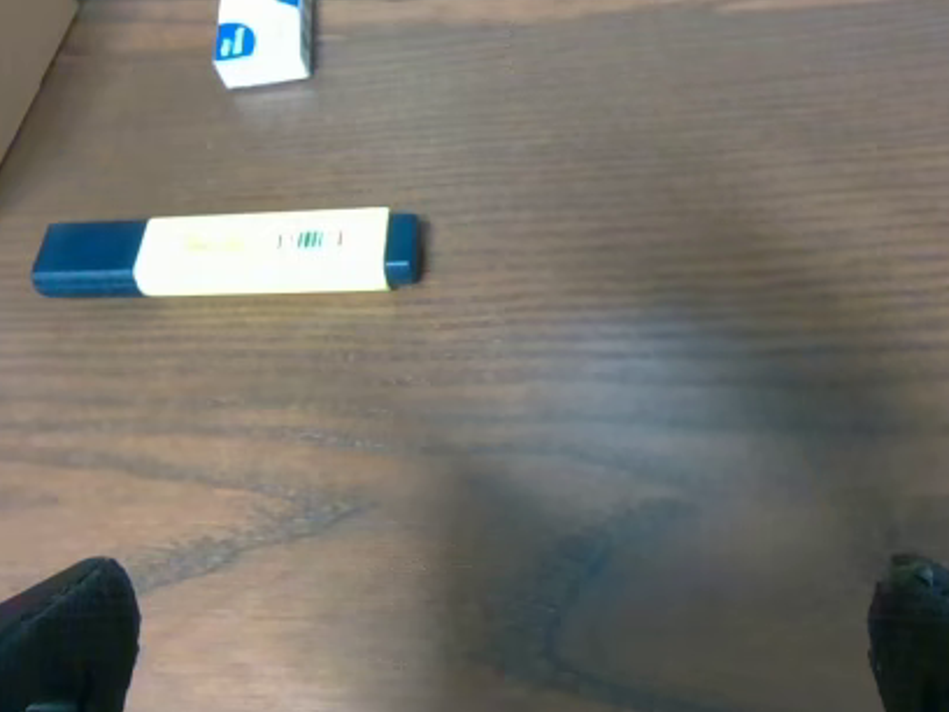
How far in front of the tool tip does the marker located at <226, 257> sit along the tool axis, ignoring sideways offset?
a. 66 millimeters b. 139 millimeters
b.
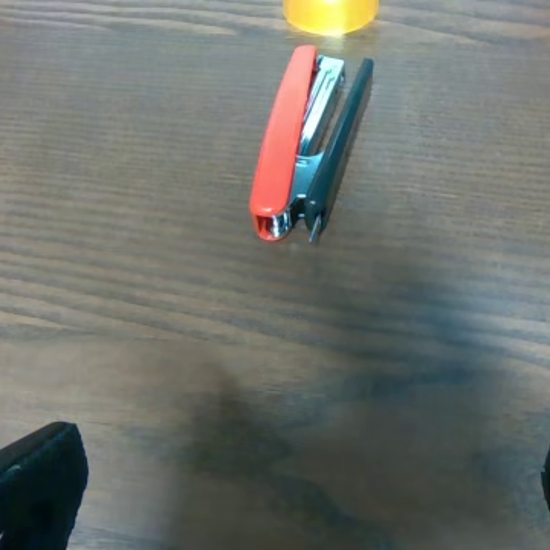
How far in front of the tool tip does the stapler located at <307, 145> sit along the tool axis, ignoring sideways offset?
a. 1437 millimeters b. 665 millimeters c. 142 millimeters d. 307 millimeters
c.
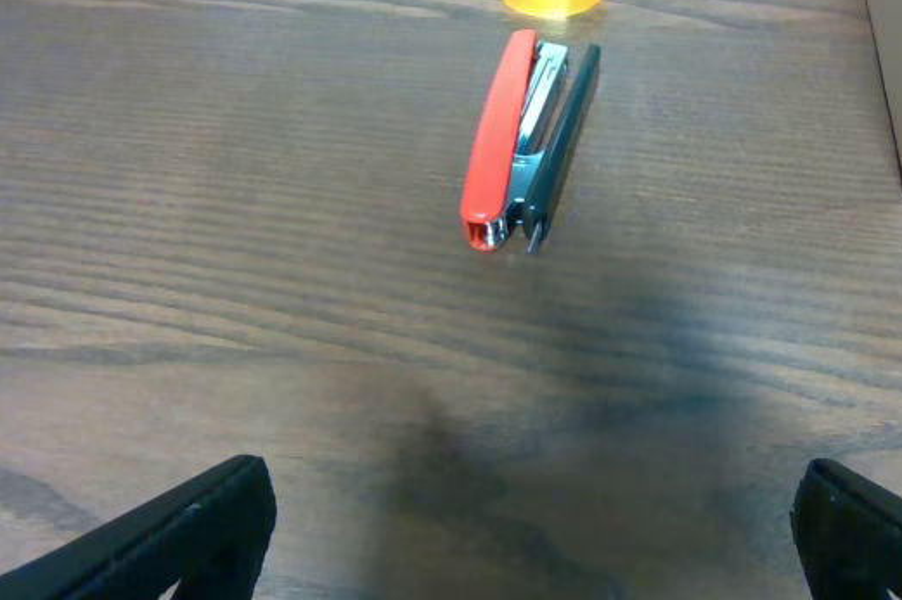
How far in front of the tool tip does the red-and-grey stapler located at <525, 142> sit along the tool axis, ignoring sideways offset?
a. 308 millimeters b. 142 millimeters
b.
